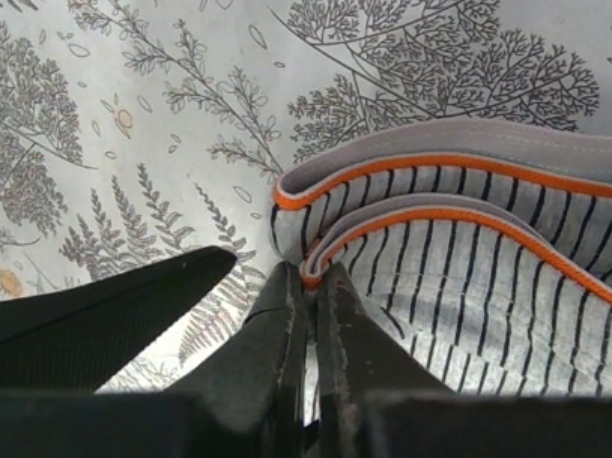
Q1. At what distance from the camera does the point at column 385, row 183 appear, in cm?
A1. It's 16.1 cm away.

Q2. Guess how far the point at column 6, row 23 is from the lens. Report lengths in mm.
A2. Depth: 265 mm.

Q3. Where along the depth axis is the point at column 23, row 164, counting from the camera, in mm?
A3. 305 mm, roughly.

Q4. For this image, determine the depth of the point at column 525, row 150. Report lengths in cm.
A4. Approximately 16.7 cm.

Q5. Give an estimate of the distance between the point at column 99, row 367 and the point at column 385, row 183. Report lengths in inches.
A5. Roughly 3.3 in.

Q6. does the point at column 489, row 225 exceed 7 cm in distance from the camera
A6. Yes

